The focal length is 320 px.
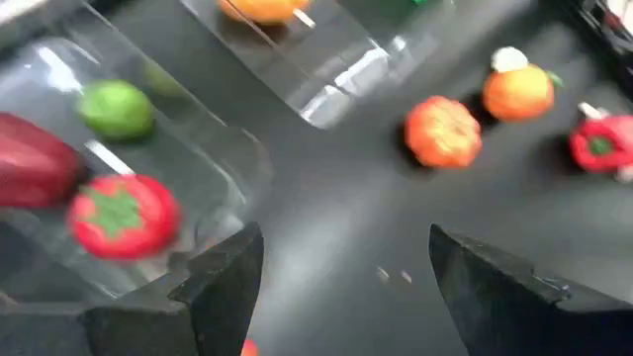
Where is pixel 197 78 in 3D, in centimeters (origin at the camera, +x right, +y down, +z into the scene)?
(-12.5, -10.5, 32.8)

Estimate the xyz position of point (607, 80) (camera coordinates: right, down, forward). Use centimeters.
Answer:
(49.0, -17.1, 53.8)

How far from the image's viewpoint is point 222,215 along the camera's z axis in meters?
0.309

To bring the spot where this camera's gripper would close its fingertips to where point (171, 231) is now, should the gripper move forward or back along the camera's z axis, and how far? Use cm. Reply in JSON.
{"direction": "forward", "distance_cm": 13.8}

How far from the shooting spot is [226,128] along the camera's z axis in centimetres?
32.7

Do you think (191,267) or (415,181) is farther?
(415,181)

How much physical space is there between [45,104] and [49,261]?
0.454 feet

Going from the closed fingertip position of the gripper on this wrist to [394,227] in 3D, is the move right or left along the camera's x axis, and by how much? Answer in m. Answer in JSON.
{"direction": "right", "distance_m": 0.074}

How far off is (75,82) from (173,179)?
4.94 inches

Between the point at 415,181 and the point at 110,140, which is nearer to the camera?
the point at 110,140

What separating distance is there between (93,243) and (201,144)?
0.429ft

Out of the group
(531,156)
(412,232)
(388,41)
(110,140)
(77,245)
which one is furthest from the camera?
(531,156)

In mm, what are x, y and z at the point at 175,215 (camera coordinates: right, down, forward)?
(-115, 27, 256)

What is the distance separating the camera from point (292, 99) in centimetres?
35.4

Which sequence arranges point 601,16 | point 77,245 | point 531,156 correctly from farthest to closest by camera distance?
point 601,16 > point 531,156 > point 77,245

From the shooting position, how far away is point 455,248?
3.47 inches

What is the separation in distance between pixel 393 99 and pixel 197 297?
375 mm

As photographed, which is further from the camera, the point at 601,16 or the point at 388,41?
the point at 601,16

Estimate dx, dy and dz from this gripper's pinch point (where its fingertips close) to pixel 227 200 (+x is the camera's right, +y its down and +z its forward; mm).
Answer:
(-99, 0, 204)

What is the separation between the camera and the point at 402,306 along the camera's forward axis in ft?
1.137

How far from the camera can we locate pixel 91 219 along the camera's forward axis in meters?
0.219

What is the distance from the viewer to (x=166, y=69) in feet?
1.051

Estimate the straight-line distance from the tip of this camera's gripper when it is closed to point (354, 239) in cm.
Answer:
24.1

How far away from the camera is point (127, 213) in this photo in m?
0.226

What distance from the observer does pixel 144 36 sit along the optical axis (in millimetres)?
320

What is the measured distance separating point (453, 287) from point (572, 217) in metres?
0.481

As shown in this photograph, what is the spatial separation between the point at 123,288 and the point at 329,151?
235 millimetres
